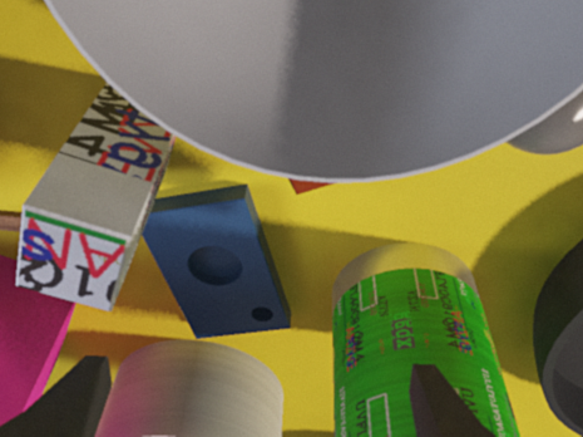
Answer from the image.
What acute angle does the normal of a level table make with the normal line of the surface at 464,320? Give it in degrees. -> 90
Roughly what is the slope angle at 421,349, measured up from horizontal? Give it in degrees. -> 90
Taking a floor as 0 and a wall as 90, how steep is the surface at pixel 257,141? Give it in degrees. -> 82
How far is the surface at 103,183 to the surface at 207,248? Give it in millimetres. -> 86
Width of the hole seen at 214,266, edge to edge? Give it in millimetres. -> 23
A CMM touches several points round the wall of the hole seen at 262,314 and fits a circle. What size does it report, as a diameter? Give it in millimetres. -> 10
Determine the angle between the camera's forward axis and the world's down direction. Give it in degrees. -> 40
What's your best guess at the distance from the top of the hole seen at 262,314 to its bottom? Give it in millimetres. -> 7
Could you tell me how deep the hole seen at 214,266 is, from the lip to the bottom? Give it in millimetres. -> 5
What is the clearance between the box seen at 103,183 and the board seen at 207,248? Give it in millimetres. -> 12
